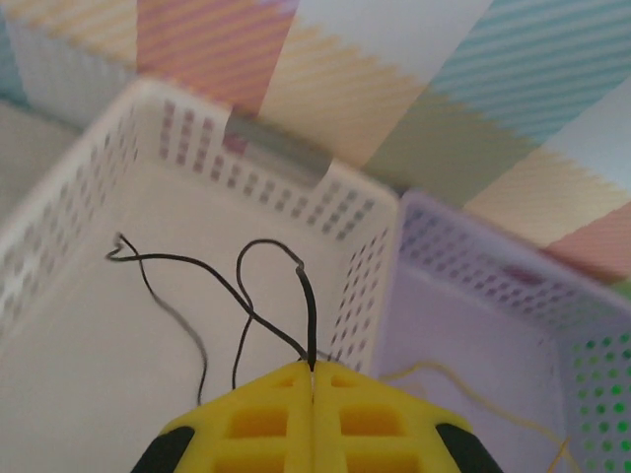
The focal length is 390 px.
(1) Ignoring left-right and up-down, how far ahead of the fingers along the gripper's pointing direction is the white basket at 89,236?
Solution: 6.9 in.
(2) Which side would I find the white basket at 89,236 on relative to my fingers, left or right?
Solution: Left.
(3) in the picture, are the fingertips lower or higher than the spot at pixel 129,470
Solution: Higher.
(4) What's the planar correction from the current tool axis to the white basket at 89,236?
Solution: 6.1 in left / 1.8 in down.
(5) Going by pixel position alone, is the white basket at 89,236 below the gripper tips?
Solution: No.
